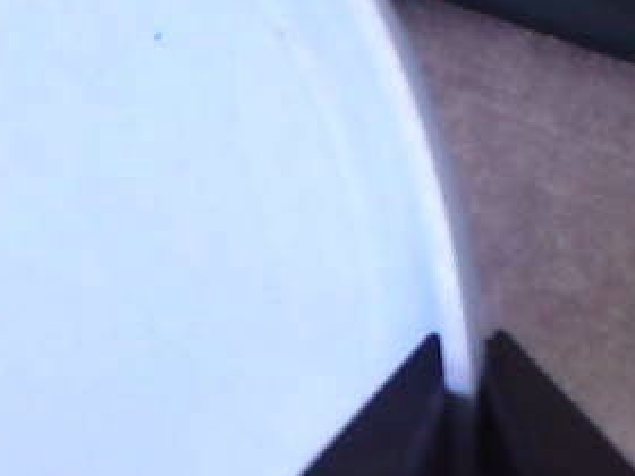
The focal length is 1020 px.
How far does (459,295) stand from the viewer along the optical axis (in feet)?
0.32

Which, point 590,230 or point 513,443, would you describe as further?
point 590,230

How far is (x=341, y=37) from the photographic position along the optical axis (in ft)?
0.40

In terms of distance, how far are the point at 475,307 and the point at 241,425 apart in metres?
0.05

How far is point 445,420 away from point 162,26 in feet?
0.23

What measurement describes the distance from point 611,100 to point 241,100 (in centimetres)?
18.1

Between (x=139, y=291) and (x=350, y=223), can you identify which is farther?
(x=139, y=291)

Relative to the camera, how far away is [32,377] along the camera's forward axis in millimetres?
169

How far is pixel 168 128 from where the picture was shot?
147 mm

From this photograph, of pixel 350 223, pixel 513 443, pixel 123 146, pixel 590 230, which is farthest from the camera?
pixel 590 230

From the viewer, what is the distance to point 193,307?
0.15m

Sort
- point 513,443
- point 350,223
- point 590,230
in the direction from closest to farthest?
point 513,443 < point 350,223 < point 590,230

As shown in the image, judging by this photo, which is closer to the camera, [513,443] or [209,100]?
[513,443]

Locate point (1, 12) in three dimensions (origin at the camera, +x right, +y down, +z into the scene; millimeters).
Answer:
(-48, -35, 161)

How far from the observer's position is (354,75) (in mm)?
124

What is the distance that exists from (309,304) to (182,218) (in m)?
0.02

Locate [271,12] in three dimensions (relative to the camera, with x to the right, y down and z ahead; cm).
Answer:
(-0.6, -2.9, 13.1)

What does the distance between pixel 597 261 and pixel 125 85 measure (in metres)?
0.17

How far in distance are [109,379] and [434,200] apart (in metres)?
0.08

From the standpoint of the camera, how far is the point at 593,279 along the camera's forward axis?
0.28 meters

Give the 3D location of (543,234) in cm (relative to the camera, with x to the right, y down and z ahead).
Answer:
(6.5, 0.0, 29.3)

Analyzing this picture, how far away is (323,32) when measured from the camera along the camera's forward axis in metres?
0.13

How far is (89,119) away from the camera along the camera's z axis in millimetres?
155
